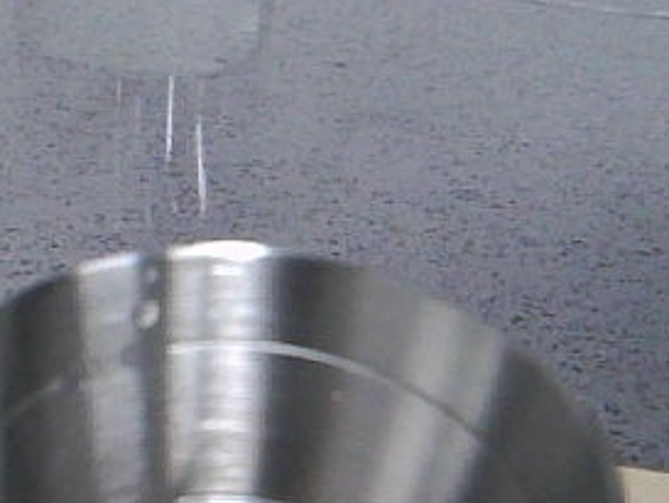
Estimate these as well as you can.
the spot at pixel (109, 374) range from camera: 4.1 inches.
the spot at pixel (628, 349) compared to the spot at pixel (312, 109), nearer: The spot at pixel (628, 349).
estimated depth of the spot at pixel (518, 381): 3.9 inches.
more remote of the spot at pixel (167, 234) and the spot at pixel (398, 381): The spot at pixel (167, 234).
the spot at pixel (623, 344) range from camera: 15.5 inches.
